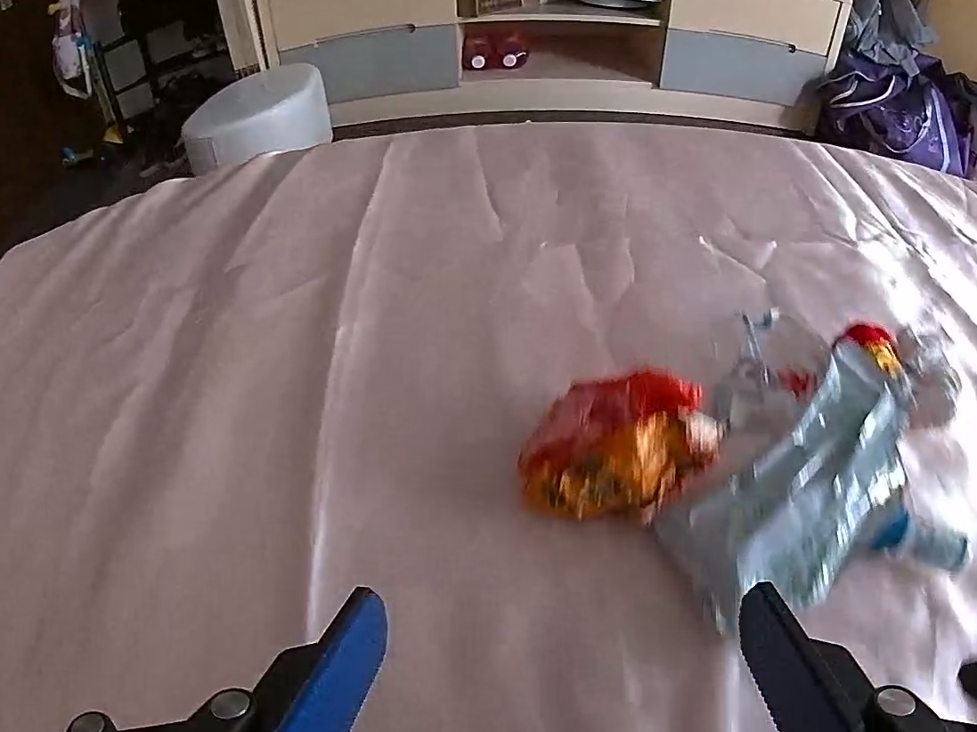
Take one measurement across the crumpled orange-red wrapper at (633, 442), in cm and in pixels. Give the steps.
Actual size ≈ 6.5 cm
Opposite edges: (522, 450), (720, 437)
Size in the image = √((720 - 522)² + (450 - 437)²) = 198 px
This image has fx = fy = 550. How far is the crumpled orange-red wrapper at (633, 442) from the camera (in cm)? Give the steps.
Depth = focal length × actual size / size in the image = 550 × 6.5 / 198 = 18.1 cm
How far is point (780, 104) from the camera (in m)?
1.21
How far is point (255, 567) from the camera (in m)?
0.17
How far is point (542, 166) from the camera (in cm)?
31.9
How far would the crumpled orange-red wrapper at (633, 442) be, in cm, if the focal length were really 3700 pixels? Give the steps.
Depth = focal length × actual size / size in the image = 3700 × 6.5 / 198 = 121.5 cm
